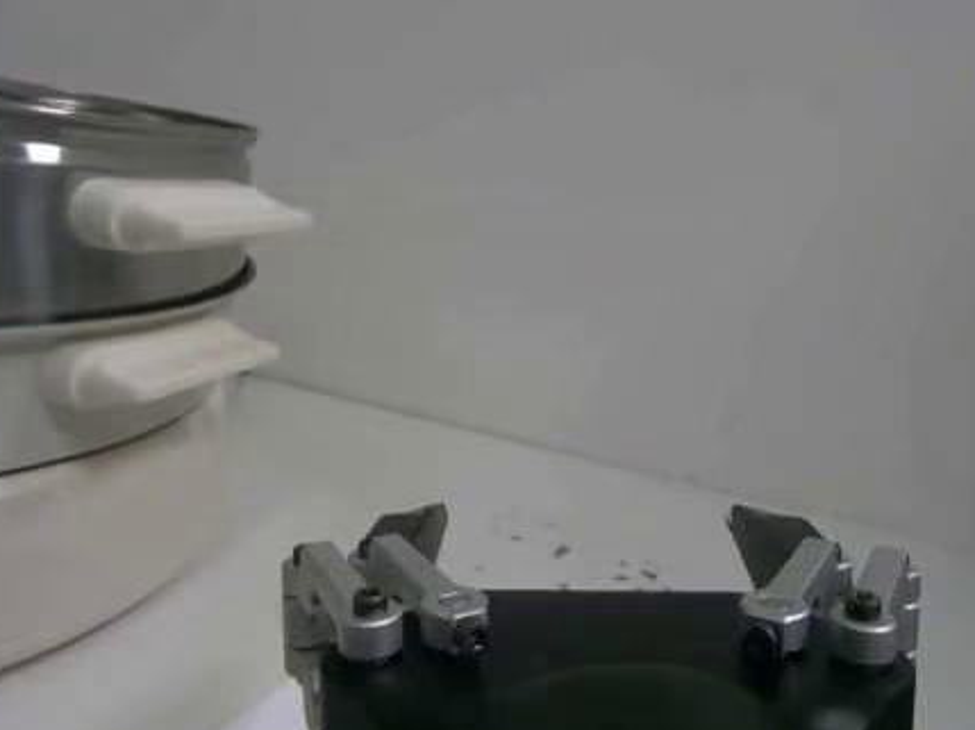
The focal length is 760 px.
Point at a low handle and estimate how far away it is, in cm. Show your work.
Location: (135, 369)
Endpoints: (41, 385), (271, 343)
Apparent span = √((271 − 41)² + (385 − 343)²) = 234 px
True span ≈ 8.9 cm
Depth = focal length × true span ÷ apparent span = 760 × 8.9 ÷ 234 = 28.9 cm
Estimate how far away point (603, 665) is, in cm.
14.2
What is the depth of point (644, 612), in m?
0.161
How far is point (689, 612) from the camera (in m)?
0.162
